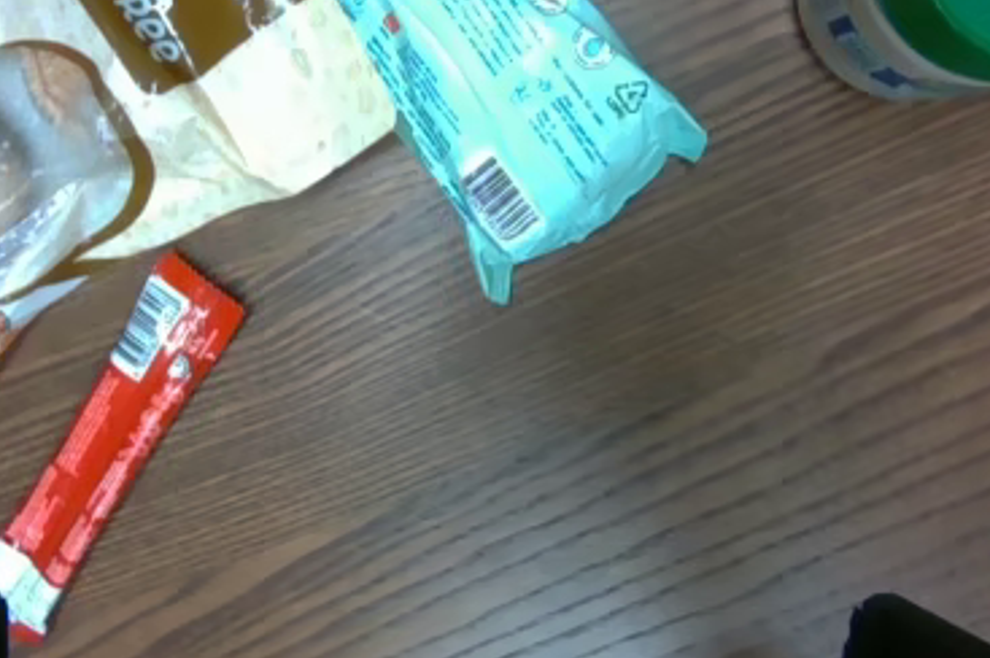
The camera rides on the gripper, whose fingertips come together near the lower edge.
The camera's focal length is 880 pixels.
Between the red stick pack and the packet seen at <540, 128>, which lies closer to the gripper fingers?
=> the packet
